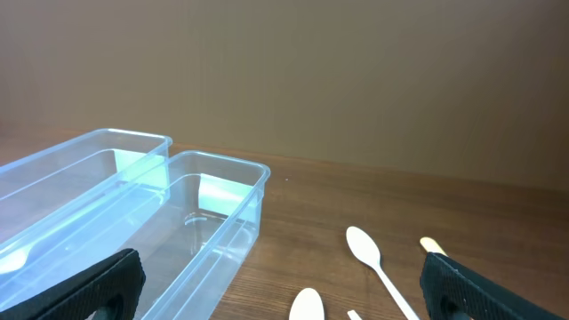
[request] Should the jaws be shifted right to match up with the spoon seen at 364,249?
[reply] Yes.
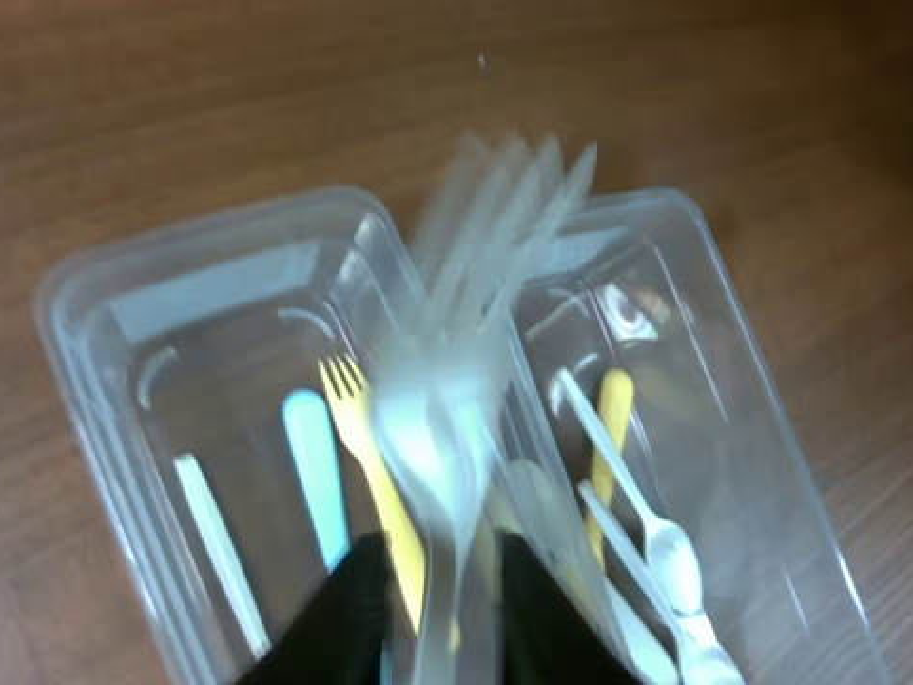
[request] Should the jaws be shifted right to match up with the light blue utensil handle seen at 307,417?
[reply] No.
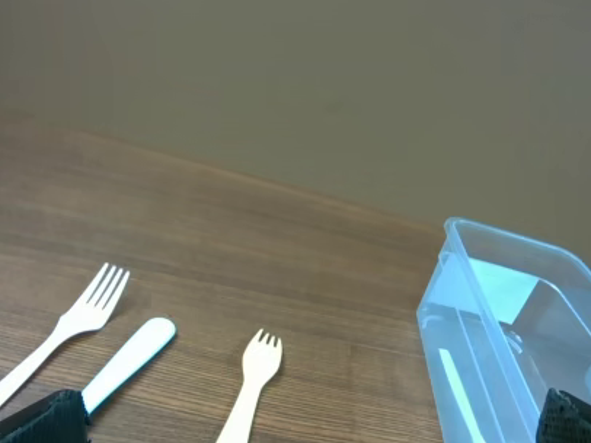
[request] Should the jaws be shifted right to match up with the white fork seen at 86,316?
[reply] No.
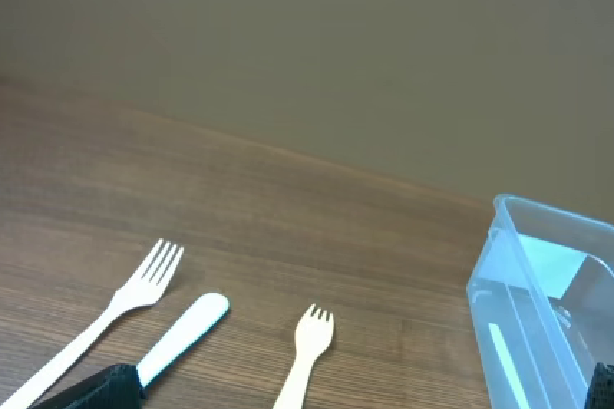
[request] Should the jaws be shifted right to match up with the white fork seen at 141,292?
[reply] No.
